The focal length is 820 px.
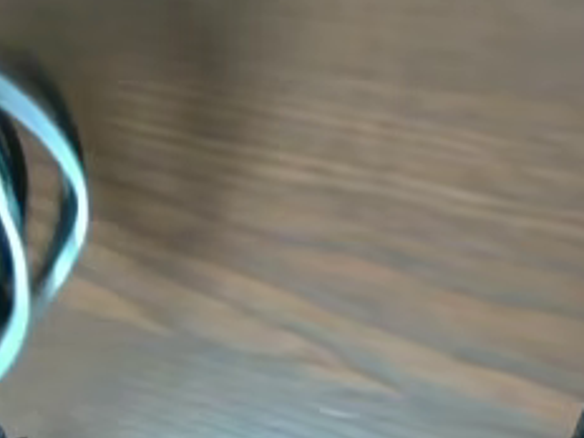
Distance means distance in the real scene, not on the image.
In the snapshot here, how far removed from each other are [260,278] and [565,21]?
0.166 metres

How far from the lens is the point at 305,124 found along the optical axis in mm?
361

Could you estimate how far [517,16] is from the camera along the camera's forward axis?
342mm

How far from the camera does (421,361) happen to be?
32.9 cm

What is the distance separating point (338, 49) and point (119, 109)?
109mm

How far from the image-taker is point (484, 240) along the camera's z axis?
0.330 m

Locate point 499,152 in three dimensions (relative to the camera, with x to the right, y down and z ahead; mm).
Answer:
(84, -27, 335)

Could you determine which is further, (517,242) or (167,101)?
(167,101)

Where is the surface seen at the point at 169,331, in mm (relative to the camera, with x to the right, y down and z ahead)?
(-54, 49, 362)

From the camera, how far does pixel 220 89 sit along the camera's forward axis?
37.6 centimetres

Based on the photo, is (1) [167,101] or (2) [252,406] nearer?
(2) [252,406]

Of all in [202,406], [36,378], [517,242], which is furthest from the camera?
[36,378]

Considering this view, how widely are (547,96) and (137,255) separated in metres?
0.191

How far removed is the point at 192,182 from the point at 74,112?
7.5 cm

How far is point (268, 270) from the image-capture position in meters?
0.354

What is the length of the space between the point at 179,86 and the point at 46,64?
0.076 m

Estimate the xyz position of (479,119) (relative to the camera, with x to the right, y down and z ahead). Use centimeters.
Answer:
(7.7, -4.1, 33.9)

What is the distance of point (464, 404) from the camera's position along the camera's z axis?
322mm

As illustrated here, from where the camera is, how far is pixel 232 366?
1.153ft

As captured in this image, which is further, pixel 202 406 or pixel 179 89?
pixel 179 89

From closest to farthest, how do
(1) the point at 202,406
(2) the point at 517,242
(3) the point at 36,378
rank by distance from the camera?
(2) the point at 517,242 < (1) the point at 202,406 < (3) the point at 36,378

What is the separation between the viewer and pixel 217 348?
35.5 centimetres

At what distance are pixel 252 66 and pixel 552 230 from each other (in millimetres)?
150
